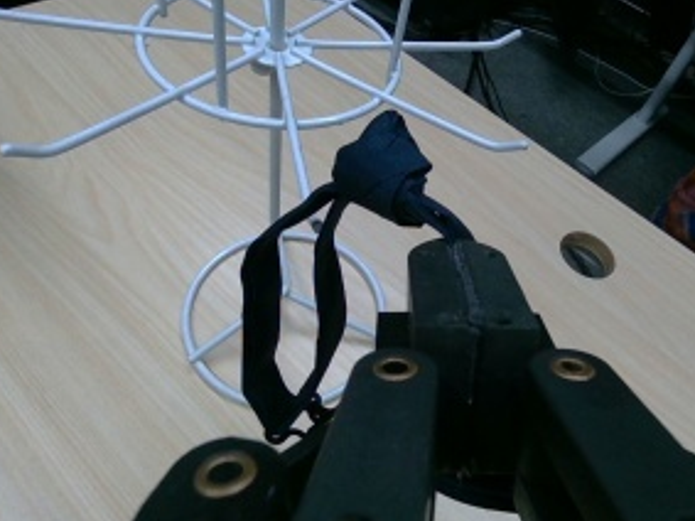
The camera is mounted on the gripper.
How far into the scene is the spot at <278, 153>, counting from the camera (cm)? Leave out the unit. 26
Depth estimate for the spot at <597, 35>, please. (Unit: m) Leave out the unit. 1.77
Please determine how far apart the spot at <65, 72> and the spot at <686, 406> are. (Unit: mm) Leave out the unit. 576
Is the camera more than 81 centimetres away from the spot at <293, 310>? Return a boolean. False
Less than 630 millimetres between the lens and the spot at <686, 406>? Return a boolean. True
